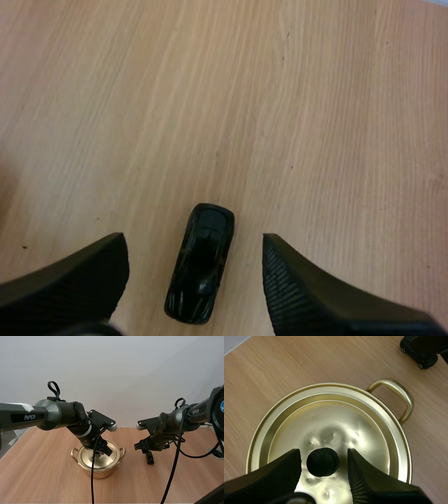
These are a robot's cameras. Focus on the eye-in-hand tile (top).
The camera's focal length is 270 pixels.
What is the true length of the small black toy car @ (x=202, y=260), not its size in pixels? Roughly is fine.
7 cm.
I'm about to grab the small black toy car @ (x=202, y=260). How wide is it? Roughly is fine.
I'd put it at 3 cm.
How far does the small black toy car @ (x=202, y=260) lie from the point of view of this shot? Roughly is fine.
Maybe 15 cm.
